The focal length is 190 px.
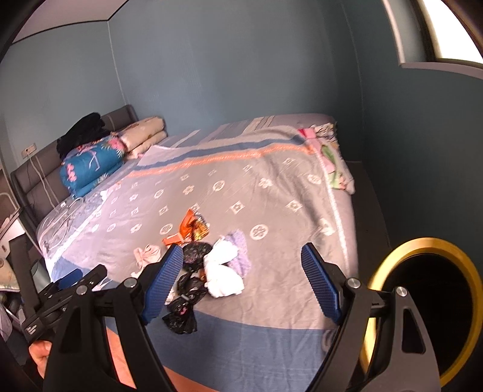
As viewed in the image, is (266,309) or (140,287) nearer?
(140,287)

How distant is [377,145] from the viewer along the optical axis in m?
1.000

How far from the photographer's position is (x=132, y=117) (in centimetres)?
204.0

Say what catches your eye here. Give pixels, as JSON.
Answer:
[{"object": "window ledge", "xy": [438, 66]}]

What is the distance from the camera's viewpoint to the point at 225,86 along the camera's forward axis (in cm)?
152.2

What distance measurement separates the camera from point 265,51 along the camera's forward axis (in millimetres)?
1211

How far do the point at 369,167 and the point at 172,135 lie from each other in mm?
2116

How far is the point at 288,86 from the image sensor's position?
1.349 metres

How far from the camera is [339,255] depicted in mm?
314

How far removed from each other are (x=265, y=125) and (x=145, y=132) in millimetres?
1244

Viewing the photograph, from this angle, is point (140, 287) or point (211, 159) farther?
point (211, 159)

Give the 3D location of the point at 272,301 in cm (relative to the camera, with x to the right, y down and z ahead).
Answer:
(5.0, 18.2, 27.8)

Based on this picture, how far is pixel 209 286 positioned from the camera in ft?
0.932

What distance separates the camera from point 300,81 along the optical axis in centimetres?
128.5

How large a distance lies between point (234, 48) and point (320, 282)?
1.808m

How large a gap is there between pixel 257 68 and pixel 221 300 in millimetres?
1666

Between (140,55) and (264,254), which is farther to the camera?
(140,55)

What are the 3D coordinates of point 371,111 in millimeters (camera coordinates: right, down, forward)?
(933, -613, 1002)
